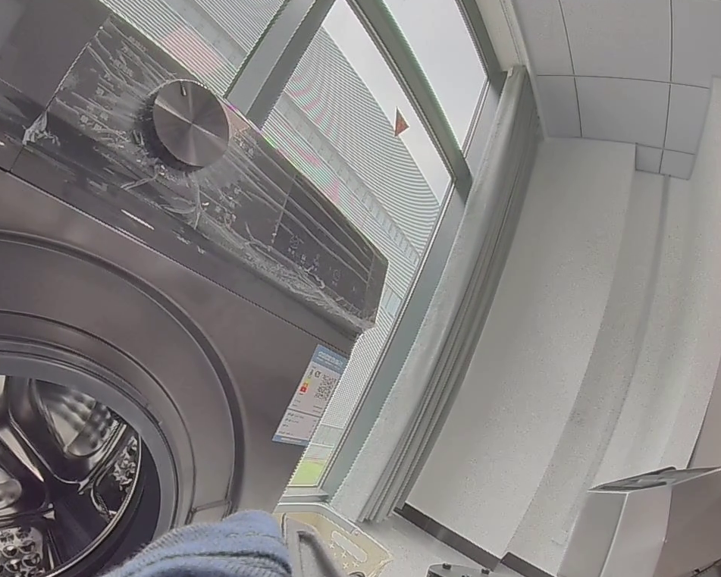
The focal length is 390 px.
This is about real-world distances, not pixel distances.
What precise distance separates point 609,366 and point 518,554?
1216 mm

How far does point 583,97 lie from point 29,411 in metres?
3.198

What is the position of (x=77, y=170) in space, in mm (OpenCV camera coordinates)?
(-157, -71, 182)

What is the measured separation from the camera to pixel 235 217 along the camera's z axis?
0.276 meters

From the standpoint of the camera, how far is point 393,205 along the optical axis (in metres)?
1.877

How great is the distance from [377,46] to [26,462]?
1.731m

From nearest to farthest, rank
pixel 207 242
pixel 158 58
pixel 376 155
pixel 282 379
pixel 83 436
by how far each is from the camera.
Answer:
pixel 158 58 → pixel 207 242 → pixel 282 379 → pixel 83 436 → pixel 376 155

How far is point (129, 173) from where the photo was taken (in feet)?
0.676

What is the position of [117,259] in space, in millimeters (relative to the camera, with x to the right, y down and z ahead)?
(-152, -20, 217)

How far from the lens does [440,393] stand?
214.4 centimetres

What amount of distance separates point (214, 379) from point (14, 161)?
22.0 centimetres

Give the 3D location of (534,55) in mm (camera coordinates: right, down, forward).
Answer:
(1157, -1453, 2288)

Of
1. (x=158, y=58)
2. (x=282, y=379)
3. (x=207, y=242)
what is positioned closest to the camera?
(x=158, y=58)

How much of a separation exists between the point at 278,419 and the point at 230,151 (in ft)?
0.839

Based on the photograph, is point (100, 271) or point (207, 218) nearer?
point (100, 271)

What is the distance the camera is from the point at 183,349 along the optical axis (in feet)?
0.900

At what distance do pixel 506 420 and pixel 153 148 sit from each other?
2.446m

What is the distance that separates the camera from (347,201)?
5.234ft

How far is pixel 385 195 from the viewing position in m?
1.803

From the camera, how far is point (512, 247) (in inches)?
104.66

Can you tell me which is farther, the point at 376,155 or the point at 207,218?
the point at 376,155

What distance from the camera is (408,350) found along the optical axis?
2.071 metres

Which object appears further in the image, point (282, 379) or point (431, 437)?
point (431, 437)
